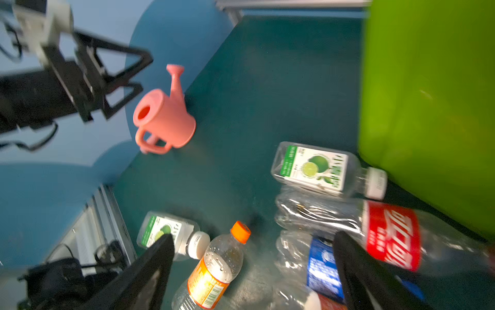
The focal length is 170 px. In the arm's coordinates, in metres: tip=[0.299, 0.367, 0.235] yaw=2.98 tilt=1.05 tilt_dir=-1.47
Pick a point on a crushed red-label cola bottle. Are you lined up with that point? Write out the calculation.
Crushed red-label cola bottle: at (390, 235)
Going straight down, the gripper lands at: (299, 246)
Error right in the picture ≈ 0.100 m
Error up in the picture ≈ 0.008 m
Picture right, in the arm's axes = (cos(yaw), sin(yaw)) = (cos(2.98), sin(2.98)) = (-0.987, 0.161)
Picture up, in the arm's axes = (-sin(yaw), cos(yaw)) = (-0.161, -0.987)
Move = error right · picture right + error up · picture up = 0.100 · (-0.987, 0.161) + 0.008 · (-0.161, -0.987) = (-0.100, 0.008) m
Goal = tip + move = (0.299, 0.367) + (-0.100, 0.008) = (0.199, 0.375) m
Length of the move = √((-0.100)² + 0.008²) = 0.100 m
Lined up (within 0.02 m)? 0.100 ≥ 0.02, so no
